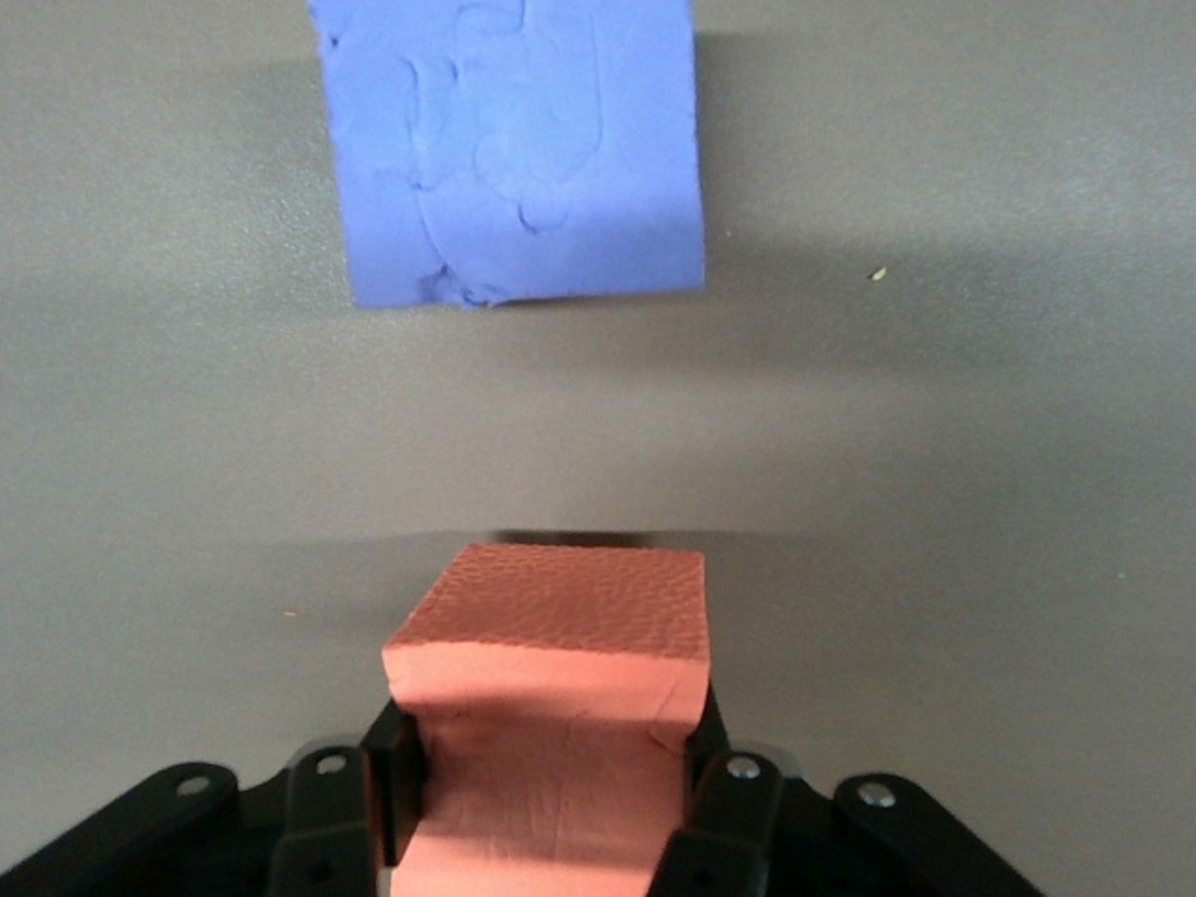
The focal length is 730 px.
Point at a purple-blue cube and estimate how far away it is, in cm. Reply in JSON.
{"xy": [514, 150], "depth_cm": 11.8}
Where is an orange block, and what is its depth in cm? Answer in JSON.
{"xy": [552, 720], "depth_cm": 13.2}
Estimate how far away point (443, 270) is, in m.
0.12
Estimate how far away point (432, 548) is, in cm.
19.8
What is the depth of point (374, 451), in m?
0.19
